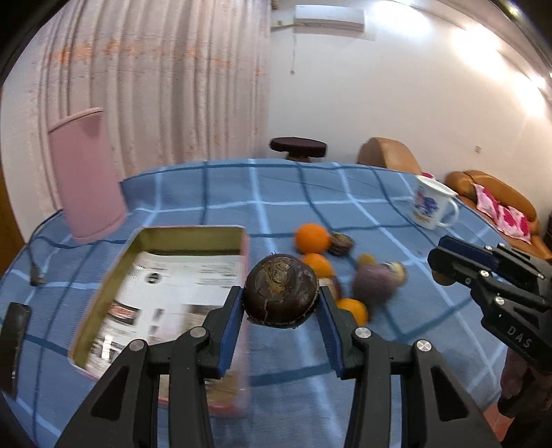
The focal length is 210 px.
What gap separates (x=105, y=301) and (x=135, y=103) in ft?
3.908

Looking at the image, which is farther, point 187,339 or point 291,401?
point 291,401

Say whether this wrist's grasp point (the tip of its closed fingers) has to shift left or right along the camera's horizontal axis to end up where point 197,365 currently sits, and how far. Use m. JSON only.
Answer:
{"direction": "left", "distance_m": 0.027}

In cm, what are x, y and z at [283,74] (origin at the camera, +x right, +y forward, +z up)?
(6.0, 202.2, 197.9)

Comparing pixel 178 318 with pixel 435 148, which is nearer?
pixel 178 318

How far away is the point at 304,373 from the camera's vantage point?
154 mm

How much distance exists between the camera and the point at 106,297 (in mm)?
161

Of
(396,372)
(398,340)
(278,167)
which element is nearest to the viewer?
(396,372)

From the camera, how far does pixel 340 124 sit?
223.6 centimetres

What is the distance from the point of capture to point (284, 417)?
0.120 meters

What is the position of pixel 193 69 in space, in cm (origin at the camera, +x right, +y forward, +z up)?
(-55.0, 96.9, 109.3)

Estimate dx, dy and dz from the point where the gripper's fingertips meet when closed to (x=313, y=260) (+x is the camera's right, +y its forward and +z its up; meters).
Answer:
(0.040, 0.104, 0.009)

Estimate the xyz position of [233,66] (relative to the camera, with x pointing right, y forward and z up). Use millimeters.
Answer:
(-406, 1416, 1545)

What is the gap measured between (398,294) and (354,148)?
2.549m

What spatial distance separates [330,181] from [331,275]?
29.6 centimetres

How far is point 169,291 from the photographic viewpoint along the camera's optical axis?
216mm

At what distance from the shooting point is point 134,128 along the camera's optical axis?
861 mm

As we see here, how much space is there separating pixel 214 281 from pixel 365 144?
1.965 metres

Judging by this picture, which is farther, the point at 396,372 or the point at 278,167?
the point at 278,167

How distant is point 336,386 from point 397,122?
9.042ft

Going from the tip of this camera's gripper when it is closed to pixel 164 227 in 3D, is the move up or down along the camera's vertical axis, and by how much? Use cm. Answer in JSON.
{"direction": "up", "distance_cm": 4.8}

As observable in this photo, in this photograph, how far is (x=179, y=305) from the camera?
0.202 meters

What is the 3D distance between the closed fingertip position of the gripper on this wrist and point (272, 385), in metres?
0.088

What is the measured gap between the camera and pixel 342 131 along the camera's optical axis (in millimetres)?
2278

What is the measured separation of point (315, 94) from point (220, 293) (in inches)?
103.88

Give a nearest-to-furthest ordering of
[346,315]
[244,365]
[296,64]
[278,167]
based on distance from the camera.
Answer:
[346,315], [244,365], [278,167], [296,64]

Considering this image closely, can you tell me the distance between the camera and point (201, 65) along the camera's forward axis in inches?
41.55
